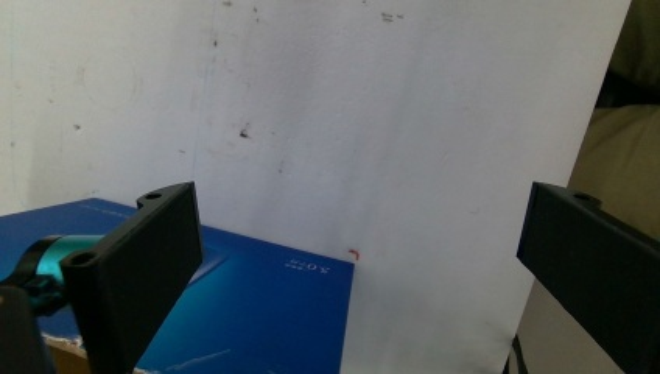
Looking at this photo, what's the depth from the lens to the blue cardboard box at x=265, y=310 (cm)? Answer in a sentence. The camera is separated from the blue cardboard box at x=265, y=310 by 19.9 cm.
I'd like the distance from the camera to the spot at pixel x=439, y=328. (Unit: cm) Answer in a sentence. In camera coordinates, the spot at pixel x=439, y=328 has a depth of 28.6 cm.
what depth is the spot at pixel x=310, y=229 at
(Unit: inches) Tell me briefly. The spot at pixel x=310, y=229 sits 11.3 in from the camera.
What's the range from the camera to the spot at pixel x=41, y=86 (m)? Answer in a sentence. The spot at pixel x=41, y=86 has a depth from the camera of 0.297 m.
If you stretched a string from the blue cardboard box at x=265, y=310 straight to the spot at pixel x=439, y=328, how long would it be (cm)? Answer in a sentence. The blue cardboard box at x=265, y=310 and the spot at pixel x=439, y=328 sit about 16.5 cm from each other.
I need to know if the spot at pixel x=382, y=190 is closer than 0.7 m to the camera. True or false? true
